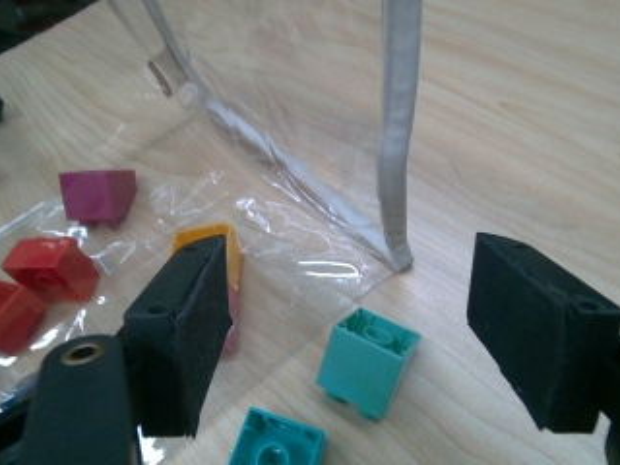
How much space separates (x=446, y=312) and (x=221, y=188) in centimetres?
15.4

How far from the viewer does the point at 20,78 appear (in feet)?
1.28

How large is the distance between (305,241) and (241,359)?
0.07 meters

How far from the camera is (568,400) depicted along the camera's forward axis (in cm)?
7.2

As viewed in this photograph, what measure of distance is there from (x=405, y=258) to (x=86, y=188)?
0.19 metres

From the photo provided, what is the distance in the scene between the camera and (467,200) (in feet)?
0.77

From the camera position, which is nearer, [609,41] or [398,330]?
[398,330]

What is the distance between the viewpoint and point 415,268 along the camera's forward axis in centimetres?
21.7

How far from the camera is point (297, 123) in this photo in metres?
0.29

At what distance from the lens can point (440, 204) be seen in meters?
0.24

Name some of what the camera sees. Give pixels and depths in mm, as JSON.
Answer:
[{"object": "teal brick", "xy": [367, 359], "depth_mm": 167}]

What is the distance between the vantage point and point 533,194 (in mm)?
230

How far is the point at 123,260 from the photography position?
9.82 inches

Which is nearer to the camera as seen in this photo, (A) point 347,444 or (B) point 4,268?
(A) point 347,444

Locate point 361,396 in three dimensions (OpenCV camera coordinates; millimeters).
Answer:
(21, 66, 170)

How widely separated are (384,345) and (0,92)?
0.41 metres

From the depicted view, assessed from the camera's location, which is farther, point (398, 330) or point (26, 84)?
point (26, 84)

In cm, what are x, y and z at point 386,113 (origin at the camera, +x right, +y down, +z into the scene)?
(2.4, -3.7, 13.0)
